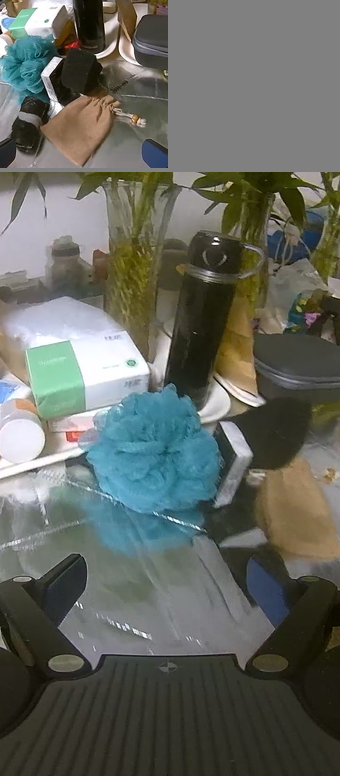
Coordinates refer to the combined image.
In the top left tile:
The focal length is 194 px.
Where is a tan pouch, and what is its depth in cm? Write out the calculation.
Location: (82, 123)
Edges: (58, 150), (111, 96)
Size in the image = sqrt((111 - 58)^2 + (150 - 96)^2) = 76 px
Physical size ≈ 13.3 cm
Distance from the camera = focal length * physical size / size in the image = 194 * 13.3 / 76 = 34.0 cm
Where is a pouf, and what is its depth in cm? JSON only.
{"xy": [26, 67], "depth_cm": 36.0}
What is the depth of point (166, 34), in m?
0.355
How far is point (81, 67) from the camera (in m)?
0.304
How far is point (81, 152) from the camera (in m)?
0.303
